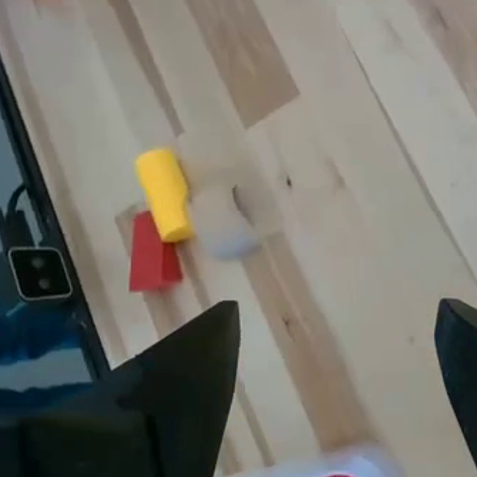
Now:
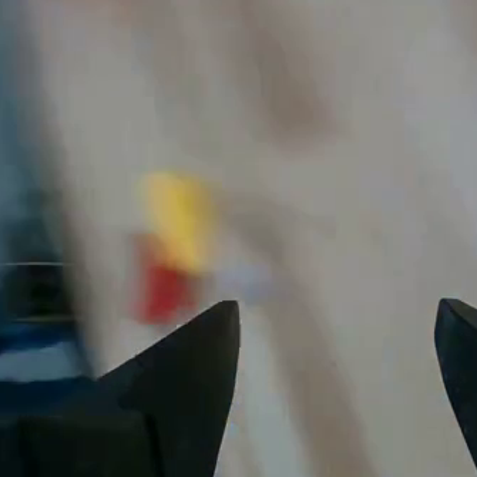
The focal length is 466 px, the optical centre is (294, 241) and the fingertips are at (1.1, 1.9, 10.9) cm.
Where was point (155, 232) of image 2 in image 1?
[148, 206]
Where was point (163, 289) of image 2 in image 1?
[158, 261]
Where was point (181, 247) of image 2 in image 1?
[172, 216]
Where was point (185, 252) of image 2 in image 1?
[177, 221]
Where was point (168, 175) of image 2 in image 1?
[153, 153]
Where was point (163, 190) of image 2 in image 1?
[149, 165]
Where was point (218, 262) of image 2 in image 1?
[206, 228]
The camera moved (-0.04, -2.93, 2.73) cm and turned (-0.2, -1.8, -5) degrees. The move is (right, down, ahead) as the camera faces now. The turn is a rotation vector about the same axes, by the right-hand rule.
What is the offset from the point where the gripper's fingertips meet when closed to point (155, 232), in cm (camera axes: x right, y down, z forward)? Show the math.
Match in image 1: (148, 206)
Lens distortion: small
With the camera's turn undone = (148, 206) rotated by (0.2, 1.8, 5) degrees = (167, 193)
Parallax in y = 193 - 232 = -39 px
Pixels from centre = 193 - 241 = -48 px
Depth = (focal length * move down - pixels from centre * move ahead) / parallax = (466 * (-2.93) - (-48) * 2.73) / (-39) = (-1365.38 - (-131.04)) / (-39) = -1234.34 / (-39) = 31.6 cm
Right of the camera = (x - centre x) * depth / focal length = (155 - 294) * 31.6 / 466 = -9.4 cm
Down from the camera = (y - centre y) * depth / focal length = (232 - 241) * 31.6 / 466 = -0.6 cm
From the fingertips = (right, down, depth) - fingertips = (-9.4, -0.6, 31.6) - (1.1, 1.9, 10.9) = (-10.5, -2.5, 20.7) cm
Between the fingers? no
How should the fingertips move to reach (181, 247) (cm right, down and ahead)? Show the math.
Match in image 1: (172, 216)
Lens distortion: small
With the camera's turn undone = (172, 216) rotated by (0.2, 1.8, 5) degrees = (190, 205)
Parallax in y = 205 - 247 = -42 px
Pixels from centre = 205 - 241 = -36 px
Depth = (focal length * move down - pixels from centre * move ahead) / parallax = (466 * (-2.93) - (-36) * 2.73) / (-42) = (-1365.38 - (-98.28)) / (-42) = -1267.1 / (-42) = 30.2 cm
Right of the camera = (x - centre x) * depth / focal length = (181 - 294) * 30.2 / 466 = -7.3 cm
Down from the camera = (y - centre y) * depth / focal length = (247 - 241) * 30.2 / 466 = 0.4 cm
From the fingertips = (right, down, depth) - fingertips = (-7.3, 0.4, 30.2) - (1.1, 1.9, 10.9) = (-8.4, -1.5, 19.3) cm
Between the fingers? no
